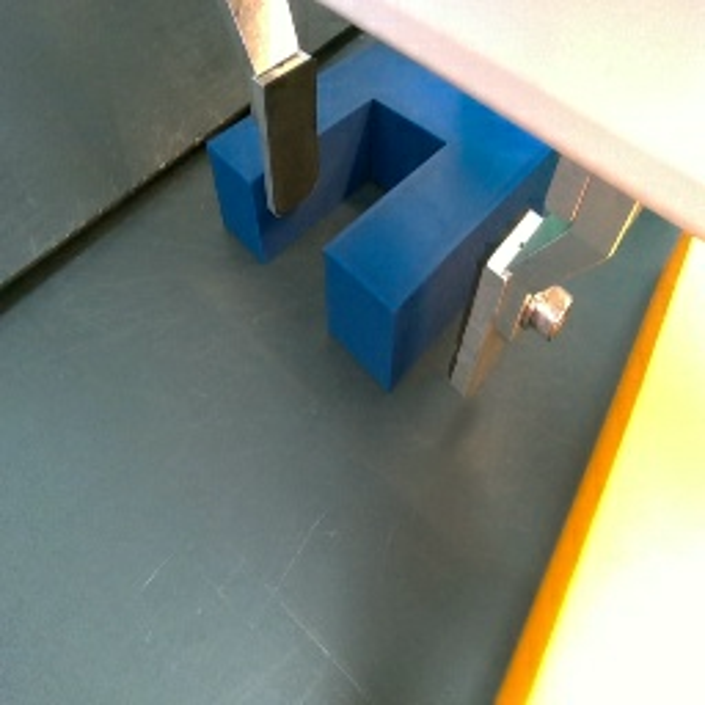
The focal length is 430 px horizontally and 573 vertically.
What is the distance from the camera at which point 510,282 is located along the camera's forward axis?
0.110 m

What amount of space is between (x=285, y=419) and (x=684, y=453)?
0.105 m

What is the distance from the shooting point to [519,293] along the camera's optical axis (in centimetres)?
11.1

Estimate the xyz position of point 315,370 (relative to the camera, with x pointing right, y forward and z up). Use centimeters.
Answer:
(-1.0, 15.2, -0.4)

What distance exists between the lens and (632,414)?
0.097m

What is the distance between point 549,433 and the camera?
0.450 feet

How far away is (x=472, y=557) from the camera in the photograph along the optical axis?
119 mm

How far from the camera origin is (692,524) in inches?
3.29

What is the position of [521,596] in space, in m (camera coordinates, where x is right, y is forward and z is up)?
(0.047, 0.114, -0.048)

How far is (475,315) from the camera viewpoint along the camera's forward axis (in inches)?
4.89

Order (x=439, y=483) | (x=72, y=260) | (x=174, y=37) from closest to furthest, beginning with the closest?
1. (x=439, y=483)
2. (x=72, y=260)
3. (x=174, y=37)

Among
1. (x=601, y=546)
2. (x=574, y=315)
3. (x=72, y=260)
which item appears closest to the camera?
(x=601, y=546)

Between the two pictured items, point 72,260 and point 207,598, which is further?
point 72,260

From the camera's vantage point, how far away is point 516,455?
13.4 centimetres

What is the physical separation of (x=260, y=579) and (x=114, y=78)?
177mm

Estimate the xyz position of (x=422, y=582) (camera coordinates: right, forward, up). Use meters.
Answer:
(0.021, 0.116, -0.046)

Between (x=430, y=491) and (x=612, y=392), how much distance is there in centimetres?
6.9

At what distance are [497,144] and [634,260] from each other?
67mm

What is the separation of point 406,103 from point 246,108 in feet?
0.298

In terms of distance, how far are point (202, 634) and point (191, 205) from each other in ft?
0.472

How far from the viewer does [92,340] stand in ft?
0.532

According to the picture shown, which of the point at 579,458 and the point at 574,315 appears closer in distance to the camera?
the point at 579,458

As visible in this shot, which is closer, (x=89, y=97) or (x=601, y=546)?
(x=601, y=546)
